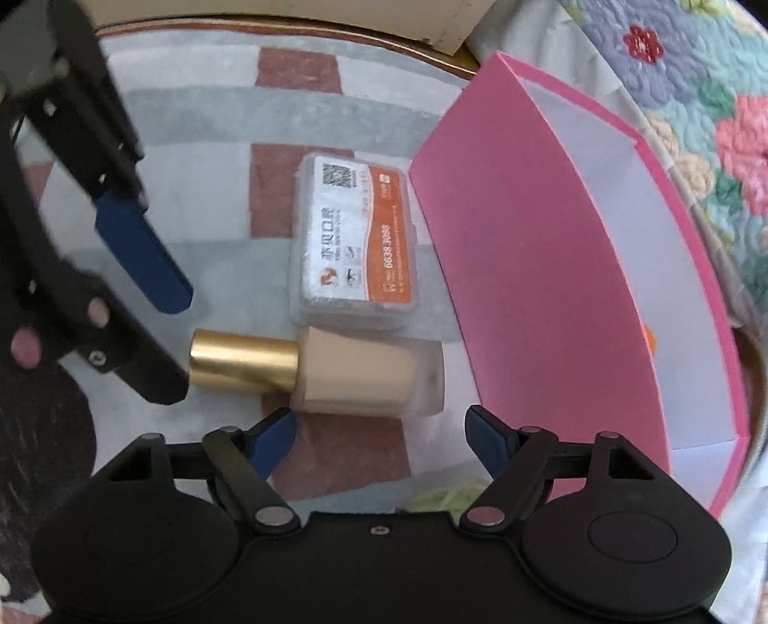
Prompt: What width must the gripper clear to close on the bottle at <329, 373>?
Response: Maybe 0.033 m.

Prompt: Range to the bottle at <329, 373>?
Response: Estimated at 0.139 m.

